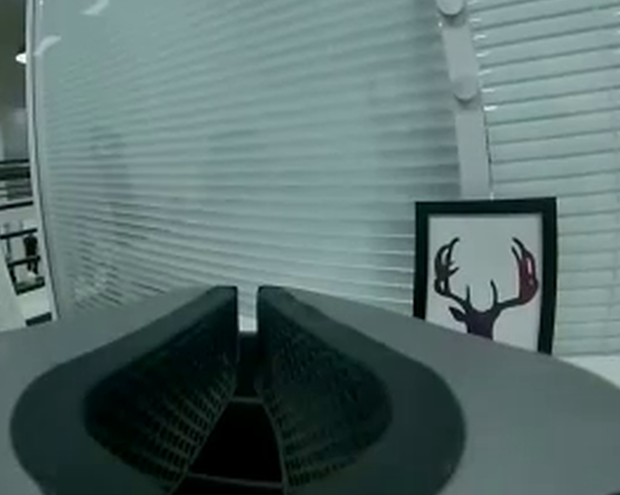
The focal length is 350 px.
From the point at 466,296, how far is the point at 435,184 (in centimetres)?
13.4

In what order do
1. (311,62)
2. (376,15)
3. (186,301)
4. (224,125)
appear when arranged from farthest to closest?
(224,125), (311,62), (376,15), (186,301)

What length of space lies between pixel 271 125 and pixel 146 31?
1.133 feet

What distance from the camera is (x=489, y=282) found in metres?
0.391

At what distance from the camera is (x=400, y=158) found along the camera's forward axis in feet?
1.434

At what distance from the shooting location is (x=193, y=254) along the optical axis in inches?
25.43

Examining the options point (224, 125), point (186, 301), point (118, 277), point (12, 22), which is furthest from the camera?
point (12, 22)

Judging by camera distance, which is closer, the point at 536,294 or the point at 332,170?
the point at 536,294

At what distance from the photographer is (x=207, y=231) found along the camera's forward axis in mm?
612

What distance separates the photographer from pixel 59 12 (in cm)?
64.6

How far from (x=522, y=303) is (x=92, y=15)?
0.953 m

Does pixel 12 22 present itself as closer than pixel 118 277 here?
No

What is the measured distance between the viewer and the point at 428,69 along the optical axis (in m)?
0.384

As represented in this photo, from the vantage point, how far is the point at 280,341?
10.5 cm

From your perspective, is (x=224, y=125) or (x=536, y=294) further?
(x=224, y=125)

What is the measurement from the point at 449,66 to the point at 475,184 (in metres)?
0.136

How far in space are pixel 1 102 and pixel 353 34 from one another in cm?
200.5

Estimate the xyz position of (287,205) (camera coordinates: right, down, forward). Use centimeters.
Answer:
(-3.2, -6.1, 52.8)

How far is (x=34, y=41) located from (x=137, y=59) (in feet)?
1.824

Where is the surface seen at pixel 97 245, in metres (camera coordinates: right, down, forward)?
(-0.514, 0.022, 0.796)

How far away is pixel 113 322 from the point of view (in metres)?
0.085

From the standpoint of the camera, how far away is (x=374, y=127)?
43.7 centimetres

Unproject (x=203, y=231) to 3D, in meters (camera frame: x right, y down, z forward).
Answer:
(-0.187, -0.023, 0.619)
